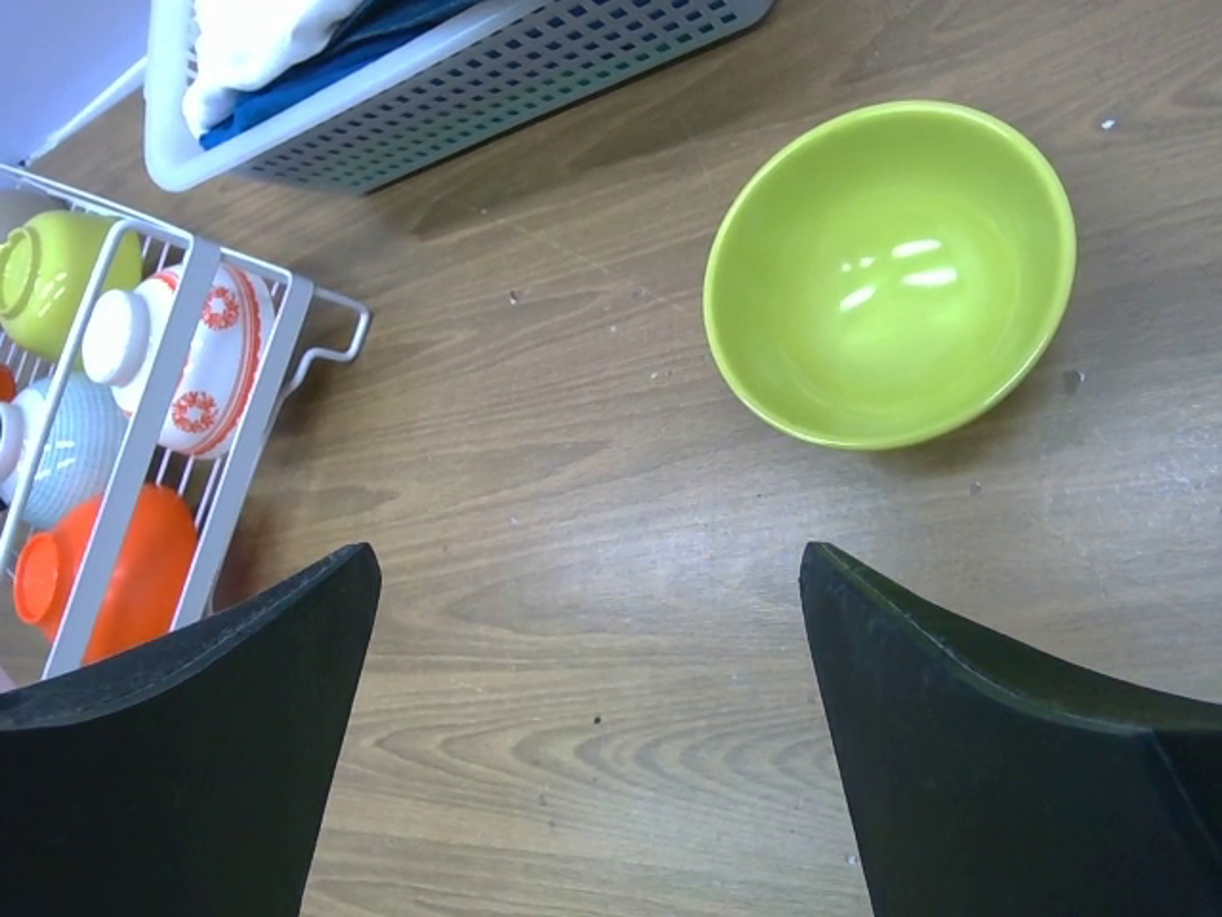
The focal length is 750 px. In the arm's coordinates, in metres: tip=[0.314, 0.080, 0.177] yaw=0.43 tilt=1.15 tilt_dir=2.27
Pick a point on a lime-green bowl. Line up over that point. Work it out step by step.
Lime-green bowl: at (888, 281)
Where the gripper would land: (822, 587)
Error right in the image ≈ 0.039 m
Error up in the image ≈ 0.106 m
Image right, in the arm's axes = (cos(yaw), sin(yaw)) = (cos(0.43), sin(0.43)) = (0.909, 0.417)
Image up, in the arm's axes = (-sin(yaw), cos(yaw)) = (-0.417, 0.909)
Move = error right × image right + error up × image up = 0.039 × (0.909, 0.417) + 0.106 × (-0.417, 0.909) = (-0.009, 0.113) m
New position = tip + move = (0.314, 0.080) + (-0.009, 0.113) = (0.305, 0.193) m
Distance to move = √((-0.009)² + 0.113²) = 0.113 m
Lined up already (within 0.02 m)? 0.113 ≥ 0.02, so no
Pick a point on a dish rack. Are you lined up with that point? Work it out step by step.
Dish rack: at (214, 486)
Where the gripper would land: (822, 587)
Error right in the image ≈ -0.345 m
Error up in the image ≈ 0.068 m
Image right, in the arm's axes = (cos(yaw), sin(yaw)) = (cos(0.43), sin(0.43)) = (0.909, 0.417)
Image up, in the arm's axes = (-sin(yaw), cos(yaw)) = (-0.417, 0.909)
Move = error right × image right + error up × image up = -0.345 × (0.909, 0.417) + 0.068 × (-0.417, 0.909) = (-0.342, -0.082) m
New position = tip + move = (0.314, 0.080) + (-0.342, -0.082) = (-0.028, -0.002) m
Distance to move = √((-0.342)² + (-0.082)²) = 0.352 m
Lined up (within 0.02 m)? 0.352 ≥ 0.02, so no
